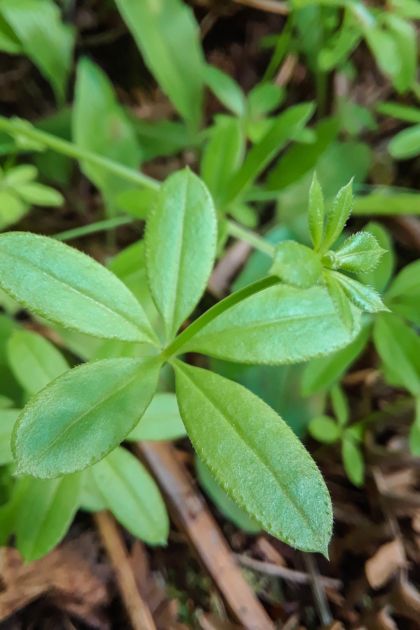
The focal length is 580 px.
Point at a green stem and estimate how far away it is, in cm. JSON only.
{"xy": [217, 312], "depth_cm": 8.0}
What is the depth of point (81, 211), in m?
0.184
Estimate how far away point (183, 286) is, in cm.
9.3
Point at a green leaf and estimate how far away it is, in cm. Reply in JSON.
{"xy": [254, 457], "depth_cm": 7.9}
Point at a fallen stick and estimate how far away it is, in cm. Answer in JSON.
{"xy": [285, 572], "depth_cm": 14.5}
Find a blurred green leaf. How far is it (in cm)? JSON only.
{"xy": [102, 128], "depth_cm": 16.8}
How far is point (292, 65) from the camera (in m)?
0.189
